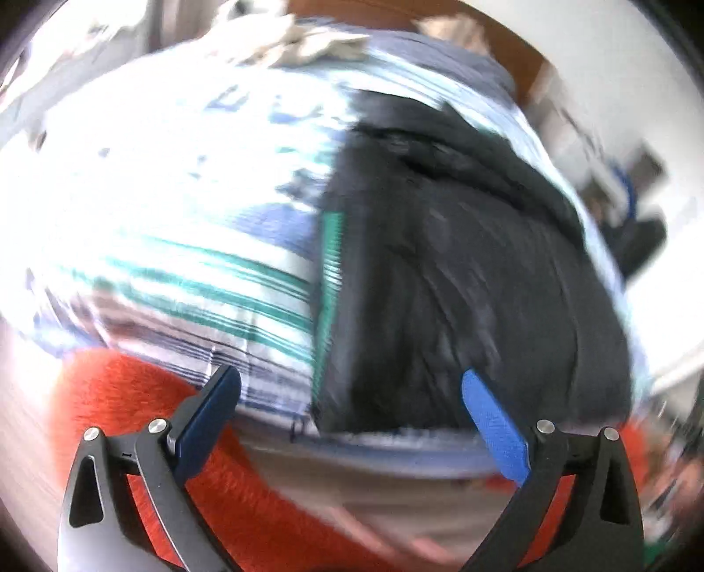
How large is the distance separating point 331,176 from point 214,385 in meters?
0.203

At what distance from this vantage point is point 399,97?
1.095ft

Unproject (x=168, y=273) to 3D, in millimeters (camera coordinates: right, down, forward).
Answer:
(-116, -12, 145)

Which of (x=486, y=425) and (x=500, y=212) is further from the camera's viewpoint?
(x=500, y=212)

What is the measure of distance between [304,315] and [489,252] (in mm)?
156

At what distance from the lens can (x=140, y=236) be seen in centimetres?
14.5

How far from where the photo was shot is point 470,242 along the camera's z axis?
0.202m

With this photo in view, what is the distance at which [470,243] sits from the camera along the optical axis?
0.663 ft

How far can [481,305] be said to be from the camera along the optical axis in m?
0.166

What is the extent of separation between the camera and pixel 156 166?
0.612 ft

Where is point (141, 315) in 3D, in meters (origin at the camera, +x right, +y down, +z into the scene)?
(-0.132, 0.015, 0.134)

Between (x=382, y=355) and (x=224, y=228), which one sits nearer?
(x=382, y=355)

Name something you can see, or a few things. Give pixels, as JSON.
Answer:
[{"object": "rug", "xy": [132, 396]}]

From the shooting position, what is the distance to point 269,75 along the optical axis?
36.3cm

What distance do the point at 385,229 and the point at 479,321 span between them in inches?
3.37

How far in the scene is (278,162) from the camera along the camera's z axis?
24.0 cm

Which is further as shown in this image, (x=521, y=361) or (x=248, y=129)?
(x=248, y=129)

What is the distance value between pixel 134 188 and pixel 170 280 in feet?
0.353
